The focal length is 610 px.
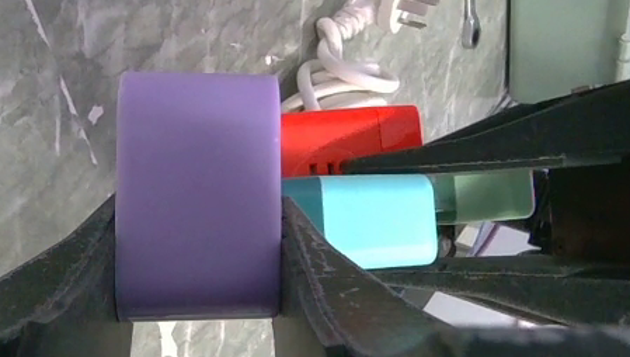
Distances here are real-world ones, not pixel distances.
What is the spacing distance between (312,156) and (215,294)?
102 mm

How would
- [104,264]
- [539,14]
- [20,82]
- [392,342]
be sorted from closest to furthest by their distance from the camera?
[392,342] < [104,264] < [20,82] < [539,14]

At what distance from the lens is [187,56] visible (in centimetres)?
27.2

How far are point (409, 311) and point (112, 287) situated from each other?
0.054 metres

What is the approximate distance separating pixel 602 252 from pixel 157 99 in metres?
0.152

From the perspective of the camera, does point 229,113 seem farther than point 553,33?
No

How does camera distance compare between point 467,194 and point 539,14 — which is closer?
point 467,194

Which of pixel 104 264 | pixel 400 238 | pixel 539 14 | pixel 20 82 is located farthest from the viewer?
pixel 539 14

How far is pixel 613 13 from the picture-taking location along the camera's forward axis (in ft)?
1.746

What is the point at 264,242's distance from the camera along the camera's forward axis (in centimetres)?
11.8

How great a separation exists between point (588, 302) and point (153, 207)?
0.379 ft

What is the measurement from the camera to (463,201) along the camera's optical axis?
213 millimetres

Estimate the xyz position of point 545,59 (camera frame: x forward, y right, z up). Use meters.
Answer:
(0.610, 0.219, 0.116)

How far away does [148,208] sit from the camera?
114mm

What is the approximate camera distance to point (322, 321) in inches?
3.01

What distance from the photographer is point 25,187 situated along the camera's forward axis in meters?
0.221

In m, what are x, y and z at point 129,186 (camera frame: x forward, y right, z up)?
(0.114, -0.036, -0.002)

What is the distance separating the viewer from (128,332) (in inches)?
4.79

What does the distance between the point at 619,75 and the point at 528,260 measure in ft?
1.413

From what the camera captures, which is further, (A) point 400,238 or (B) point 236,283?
(A) point 400,238

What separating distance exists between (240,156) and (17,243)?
0.149 m

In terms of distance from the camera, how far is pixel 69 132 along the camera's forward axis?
230 mm

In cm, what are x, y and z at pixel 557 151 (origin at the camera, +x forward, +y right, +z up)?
(17.1, 6.4, 0.8)
